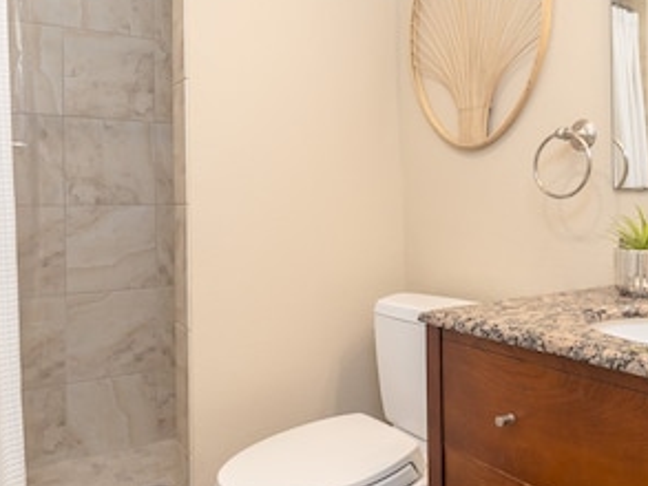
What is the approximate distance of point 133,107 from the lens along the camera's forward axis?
2.42 meters

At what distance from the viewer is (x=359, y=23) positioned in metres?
1.86

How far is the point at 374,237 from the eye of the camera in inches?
75.7

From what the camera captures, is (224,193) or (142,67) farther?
(142,67)

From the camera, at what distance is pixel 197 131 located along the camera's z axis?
5.25 feet

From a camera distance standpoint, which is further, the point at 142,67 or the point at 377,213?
the point at 142,67

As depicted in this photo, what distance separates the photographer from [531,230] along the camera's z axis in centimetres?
152

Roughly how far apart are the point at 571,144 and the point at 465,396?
2.42 feet

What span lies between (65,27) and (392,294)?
1.64 meters

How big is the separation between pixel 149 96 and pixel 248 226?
42.4 inches

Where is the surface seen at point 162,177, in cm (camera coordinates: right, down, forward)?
(-67, -29, 249)

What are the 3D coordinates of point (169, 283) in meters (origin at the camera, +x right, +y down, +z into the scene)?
(-0.64, 0.16, 2.50)

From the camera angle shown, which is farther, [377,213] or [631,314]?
[377,213]

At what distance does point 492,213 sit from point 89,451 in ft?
6.03

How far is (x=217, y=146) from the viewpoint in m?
1.63

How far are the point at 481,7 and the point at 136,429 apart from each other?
6.81 ft

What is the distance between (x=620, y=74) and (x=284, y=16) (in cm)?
96

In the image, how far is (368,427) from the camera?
5.10ft

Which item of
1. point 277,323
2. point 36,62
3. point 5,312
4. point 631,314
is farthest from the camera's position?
point 36,62

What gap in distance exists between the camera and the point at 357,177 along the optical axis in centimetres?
188

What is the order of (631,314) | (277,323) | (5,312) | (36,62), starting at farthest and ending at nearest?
1. (36,62)
2. (277,323)
3. (5,312)
4. (631,314)

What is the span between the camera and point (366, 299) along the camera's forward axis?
190 cm

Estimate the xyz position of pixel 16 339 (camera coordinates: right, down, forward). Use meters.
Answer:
(-0.72, 0.22, 1.43)
